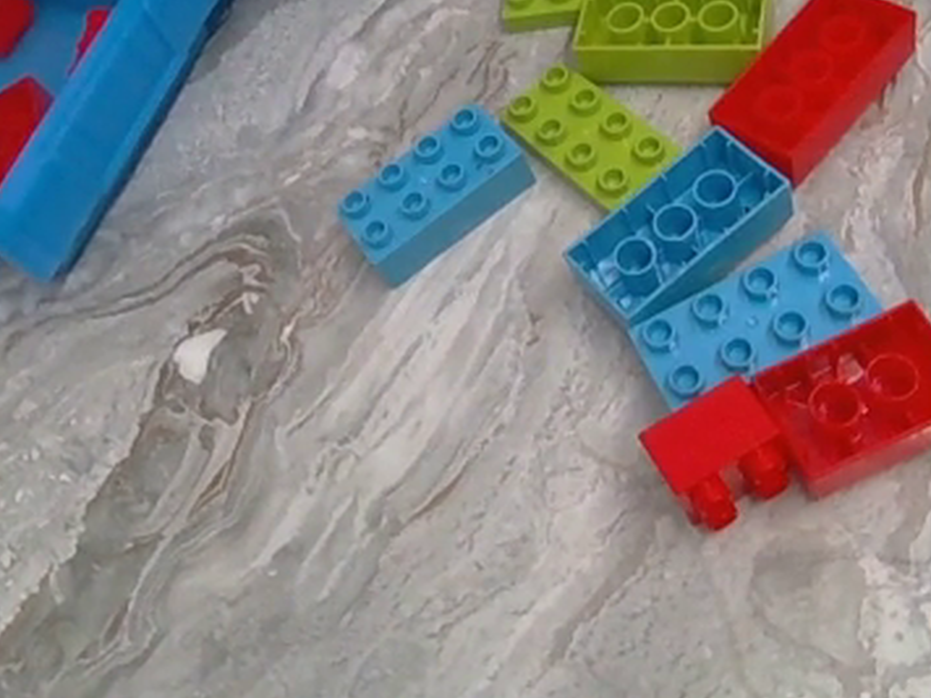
Taken left-right from the claw, the bin seen at [126, 82] is located 12 centimeters to the left.
From where the picture was taken, the bin seen at [126, 82] is about 41 centimeters away.
